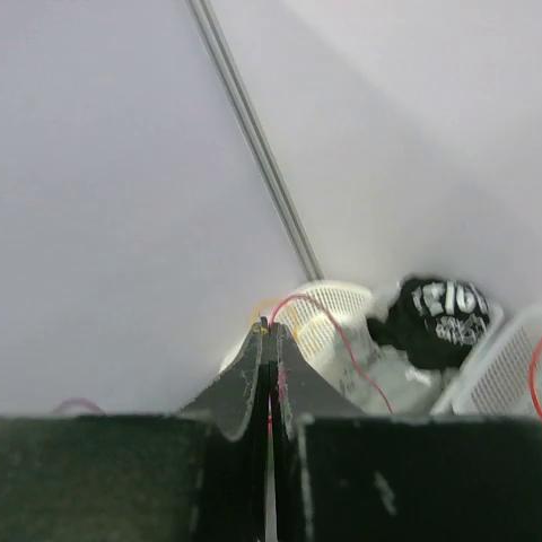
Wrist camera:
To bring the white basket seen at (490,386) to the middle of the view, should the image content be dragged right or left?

left

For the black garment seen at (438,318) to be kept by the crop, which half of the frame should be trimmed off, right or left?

left

